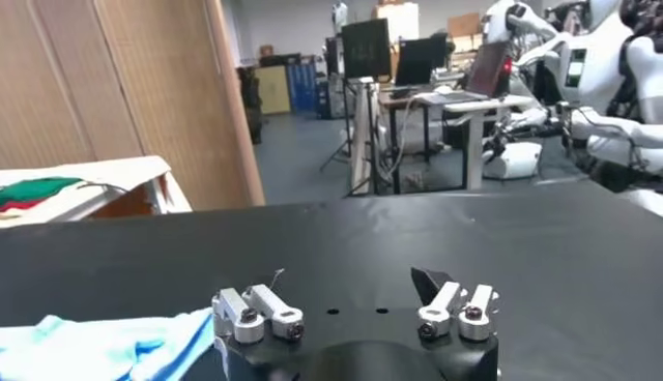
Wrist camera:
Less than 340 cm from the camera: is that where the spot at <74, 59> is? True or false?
true
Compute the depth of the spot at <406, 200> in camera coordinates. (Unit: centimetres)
61.3 cm
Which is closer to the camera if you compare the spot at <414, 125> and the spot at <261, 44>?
the spot at <414, 125>
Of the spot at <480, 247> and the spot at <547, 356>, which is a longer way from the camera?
the spot at <480, 247>
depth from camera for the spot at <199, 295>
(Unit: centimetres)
42.8 cm
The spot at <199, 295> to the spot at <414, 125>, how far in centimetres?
402.9 cm
